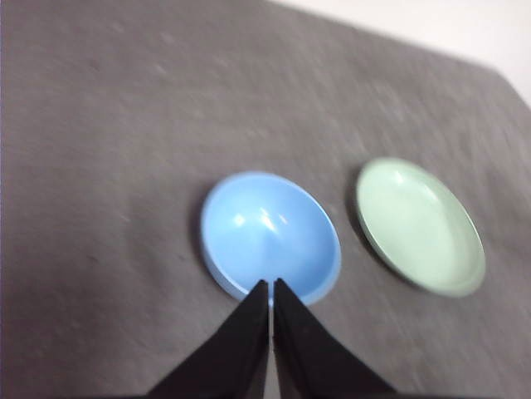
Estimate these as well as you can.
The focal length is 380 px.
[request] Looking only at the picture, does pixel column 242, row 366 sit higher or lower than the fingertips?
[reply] Pixel column 242, row 366 is lower in the picture.
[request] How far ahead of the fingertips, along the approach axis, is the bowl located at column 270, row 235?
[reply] 0.255 metres forward.
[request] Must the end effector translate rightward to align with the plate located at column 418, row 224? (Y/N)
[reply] Y.
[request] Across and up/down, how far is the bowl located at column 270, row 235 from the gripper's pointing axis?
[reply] The in-plane displacement from the gripper axis to the bowl located at column 270, row 235 amounts to 0.002 metres to the left and 0.104 metres down.
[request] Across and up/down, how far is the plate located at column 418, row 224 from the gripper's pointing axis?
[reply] Move the gripper 0.202 metres to the right and 0.143 metres down.
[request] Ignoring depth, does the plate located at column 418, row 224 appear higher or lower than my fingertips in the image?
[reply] In the image, the plate located at column 418, row 224 appears higher than the fingertips.
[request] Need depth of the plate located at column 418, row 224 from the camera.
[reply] Somewhere near 0.522 metres.
